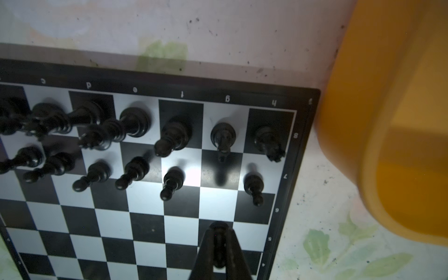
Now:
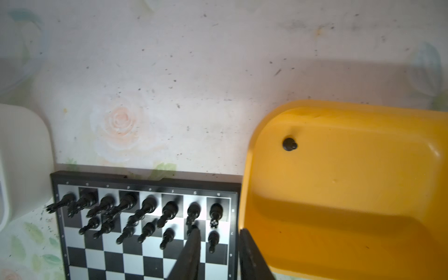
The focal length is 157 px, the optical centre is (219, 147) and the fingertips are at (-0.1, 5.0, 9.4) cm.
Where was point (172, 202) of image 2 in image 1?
[182, 119]
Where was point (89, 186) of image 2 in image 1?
[5, 82]
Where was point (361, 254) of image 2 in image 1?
out of view
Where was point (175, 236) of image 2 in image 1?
[185, 182]
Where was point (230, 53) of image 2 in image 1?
out of view
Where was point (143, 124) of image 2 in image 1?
out of view
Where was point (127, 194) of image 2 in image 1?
[89, 101]
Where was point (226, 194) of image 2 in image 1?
[288, 102]
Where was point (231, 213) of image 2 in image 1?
[292, 140]
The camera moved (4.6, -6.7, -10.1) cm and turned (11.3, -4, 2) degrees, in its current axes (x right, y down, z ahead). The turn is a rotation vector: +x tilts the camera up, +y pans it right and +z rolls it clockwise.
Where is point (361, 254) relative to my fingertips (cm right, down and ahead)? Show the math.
In image 1: out of view, so can't triangulate
Depth: about 18.7 cm
Right of the camera: about 17.0 cm
Down from the camera: about 11.9 cm
From the fingertips = (right, down, depth) - fingertips = (17.0, 11.9, 18.7) - (-0.1, 5.0, 9.4) = (17.1, 6.9, 9.3) cm
If I closed now, would that point be between the fingertips? no
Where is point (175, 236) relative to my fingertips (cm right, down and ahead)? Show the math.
In image 1: (185, 182)
Lens distortion: small
Without the rotation = (185, 182) rotated by (-11.3, 4, -2) degrees = (196, 217)
Disparity in x = 196 - 175 = 21 px
Pixels from centre = 196 - 219 = -23 px
Depth = (focal length * move right - pixels from centre * move ahead) / disparity = (157 * 4.6 - (-23) * (-10.1)) / 21 = (722.2 - 232.3) / 21 = 489.9 / 21 = 23.3 cm
Right of the camera: about -6.6 cm
Down from the camera: about 12.3 cm
From the fingertips = (right, down, depth) - fingertips = (-6.6, 12.3, 23.3) - (-0.1, 5.0, 9.4) = (-6.5, 7.3, 13.9) cm
If I closed now, would that point be between the fingertips? no
